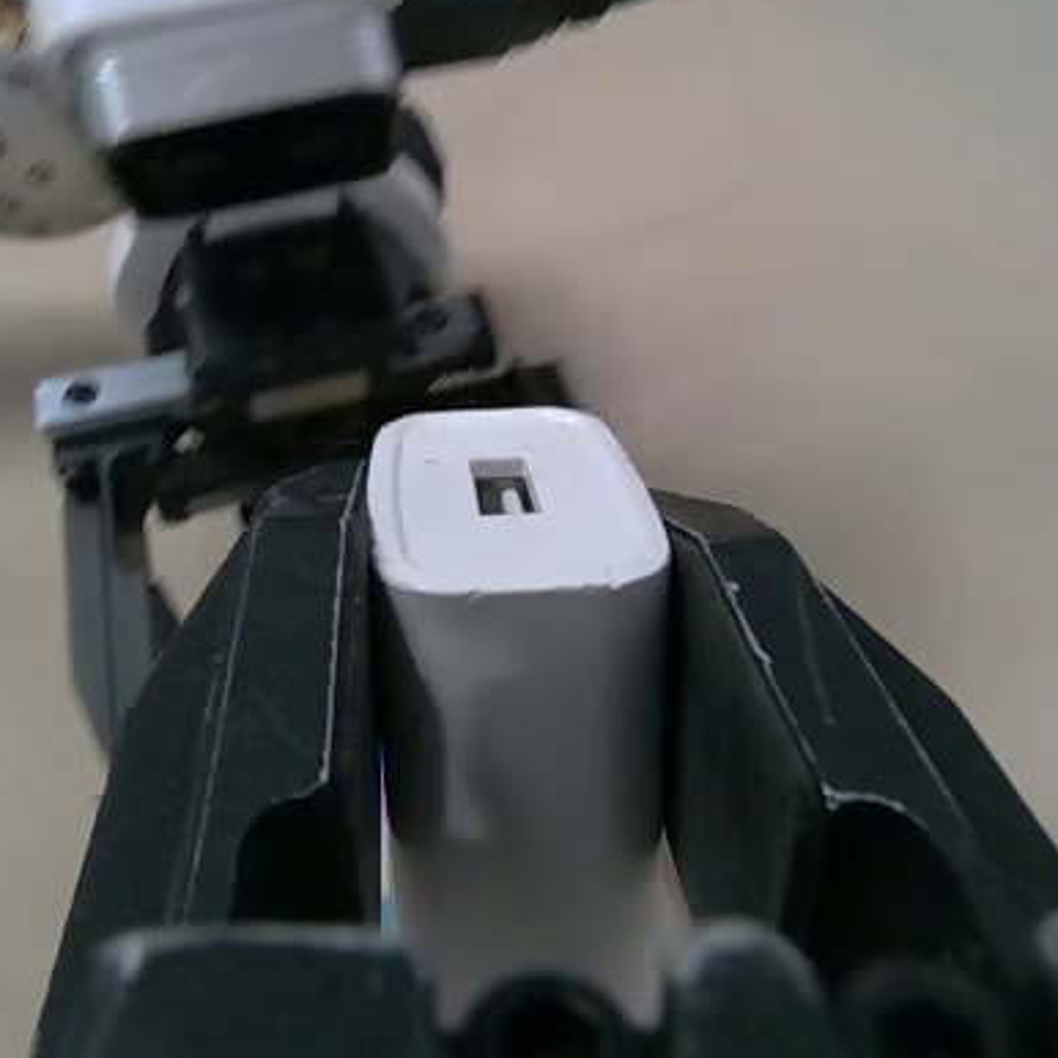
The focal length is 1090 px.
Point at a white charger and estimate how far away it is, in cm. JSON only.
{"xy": [519, 538], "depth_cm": 7.7}
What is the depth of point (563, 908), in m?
0.083
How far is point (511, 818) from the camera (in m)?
0.079
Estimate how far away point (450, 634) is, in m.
0.073
